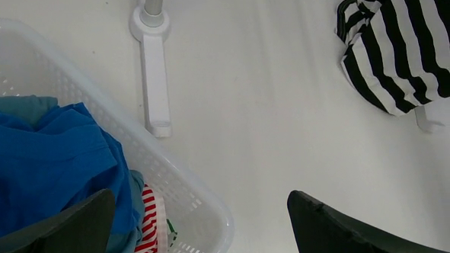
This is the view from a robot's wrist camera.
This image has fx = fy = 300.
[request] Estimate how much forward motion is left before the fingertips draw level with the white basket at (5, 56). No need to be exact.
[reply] Looks like 21 centimetres.
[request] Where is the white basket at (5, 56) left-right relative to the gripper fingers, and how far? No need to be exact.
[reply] From here, 22 centimetres left.
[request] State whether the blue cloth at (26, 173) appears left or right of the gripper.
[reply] Left, no doubt.
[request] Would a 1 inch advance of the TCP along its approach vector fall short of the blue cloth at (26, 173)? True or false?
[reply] True.
